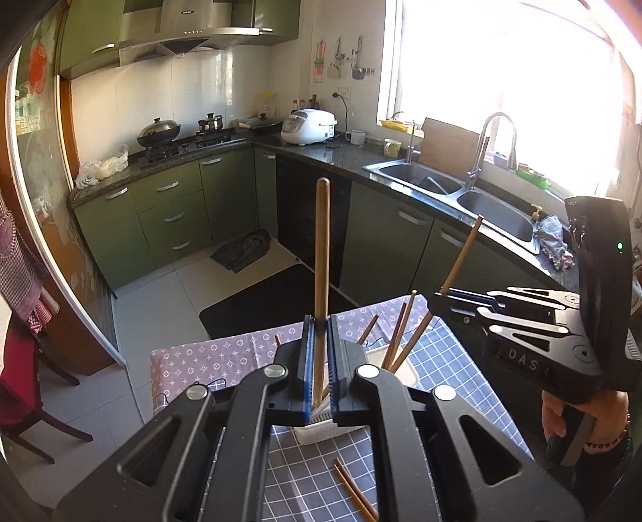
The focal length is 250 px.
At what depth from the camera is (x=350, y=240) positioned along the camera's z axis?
120.3 cm

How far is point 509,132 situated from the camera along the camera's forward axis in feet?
2.794

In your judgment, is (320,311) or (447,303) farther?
(447,303)

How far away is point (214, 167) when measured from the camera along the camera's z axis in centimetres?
141.6

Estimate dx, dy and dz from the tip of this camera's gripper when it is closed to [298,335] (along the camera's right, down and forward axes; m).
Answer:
(-0.039, 0.105, 0.331)

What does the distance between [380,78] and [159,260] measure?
1.911 meters

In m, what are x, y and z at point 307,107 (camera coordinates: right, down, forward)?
(-0.086, -1.201, 1.637)

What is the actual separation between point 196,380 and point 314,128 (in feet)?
4.471

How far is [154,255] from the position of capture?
143.0 cm

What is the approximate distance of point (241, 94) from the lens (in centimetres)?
167.7

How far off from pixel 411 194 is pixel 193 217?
4.493 feet

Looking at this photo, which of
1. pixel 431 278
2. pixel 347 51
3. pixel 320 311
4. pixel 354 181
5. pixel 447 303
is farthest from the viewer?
pixel 347 51

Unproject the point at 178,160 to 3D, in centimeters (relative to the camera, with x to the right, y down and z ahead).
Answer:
(-84.3, -61.8, 122.4)

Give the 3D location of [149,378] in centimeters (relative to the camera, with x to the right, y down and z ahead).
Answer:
(-88.8, 60.7, 96.6)

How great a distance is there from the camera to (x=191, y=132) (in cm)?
159.0

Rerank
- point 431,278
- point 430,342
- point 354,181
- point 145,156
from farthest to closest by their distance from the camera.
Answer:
point 145,156, point 354,181, point 431,278, point 430,342

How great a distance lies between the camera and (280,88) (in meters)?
1.715

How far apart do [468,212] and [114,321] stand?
197.4cm

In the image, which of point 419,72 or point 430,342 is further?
point 419,72

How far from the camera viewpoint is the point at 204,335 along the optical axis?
4.058ft

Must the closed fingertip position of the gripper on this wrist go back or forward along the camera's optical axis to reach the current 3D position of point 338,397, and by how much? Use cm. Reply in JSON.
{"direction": "back", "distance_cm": 5.8}

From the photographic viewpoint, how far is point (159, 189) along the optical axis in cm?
123.1

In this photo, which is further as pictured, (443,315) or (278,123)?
(278,123)

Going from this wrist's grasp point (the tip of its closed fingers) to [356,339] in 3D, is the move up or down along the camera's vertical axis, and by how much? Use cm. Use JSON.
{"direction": "down", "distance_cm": 11.4}

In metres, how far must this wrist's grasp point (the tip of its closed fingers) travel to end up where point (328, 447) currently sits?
0.296

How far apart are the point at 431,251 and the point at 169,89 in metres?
2.048

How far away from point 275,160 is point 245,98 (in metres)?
0.942
